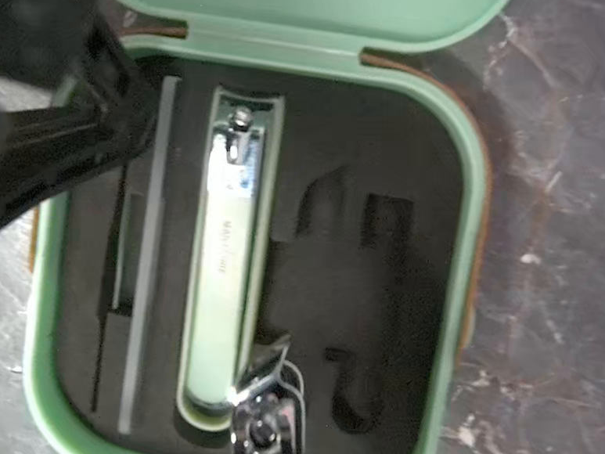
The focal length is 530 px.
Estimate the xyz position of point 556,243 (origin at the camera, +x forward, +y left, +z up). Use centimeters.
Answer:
(14.4, -6.6, -0.4)

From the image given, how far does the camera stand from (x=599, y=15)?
0.456ft

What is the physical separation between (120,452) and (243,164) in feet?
0.277

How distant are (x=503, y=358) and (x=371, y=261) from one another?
0.144ft

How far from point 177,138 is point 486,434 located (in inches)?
4.44

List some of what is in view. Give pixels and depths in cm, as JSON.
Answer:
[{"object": "open mint green case", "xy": [392, 314], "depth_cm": 14.4}, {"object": "large clipper", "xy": [221, 268], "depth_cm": 14.3}, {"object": "thin file", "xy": [150, 252], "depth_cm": 14.1}, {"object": "small green-handled clipper", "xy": [268, 424], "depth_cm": 9.9}]

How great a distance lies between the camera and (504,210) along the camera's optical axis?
0.471 feet

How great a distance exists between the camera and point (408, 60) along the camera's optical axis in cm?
14.1

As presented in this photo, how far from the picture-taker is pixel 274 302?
5.72 inches

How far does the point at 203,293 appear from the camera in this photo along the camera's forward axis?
14.4 cm

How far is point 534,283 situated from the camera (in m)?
0.145

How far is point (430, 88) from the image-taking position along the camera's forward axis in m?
0.137

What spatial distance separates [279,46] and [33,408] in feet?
0.377

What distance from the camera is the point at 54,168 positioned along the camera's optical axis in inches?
4.07

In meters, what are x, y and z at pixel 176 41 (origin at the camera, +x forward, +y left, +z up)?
(0.136, 0.033, 0.045)
